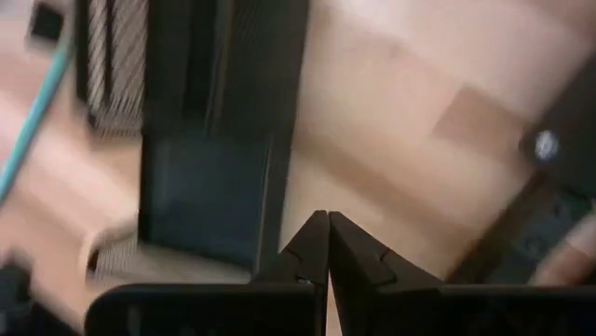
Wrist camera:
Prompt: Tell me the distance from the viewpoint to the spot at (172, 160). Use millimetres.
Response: Approximately 213 mm.

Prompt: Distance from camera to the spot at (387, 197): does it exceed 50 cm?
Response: No.

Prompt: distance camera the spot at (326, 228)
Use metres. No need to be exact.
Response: Approximately 0.09 m.

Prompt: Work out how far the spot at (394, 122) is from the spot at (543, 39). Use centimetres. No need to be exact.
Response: Approximately 8 cm.

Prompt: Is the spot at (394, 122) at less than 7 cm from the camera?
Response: No.

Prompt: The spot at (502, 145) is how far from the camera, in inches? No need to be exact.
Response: Approximately 7 in.

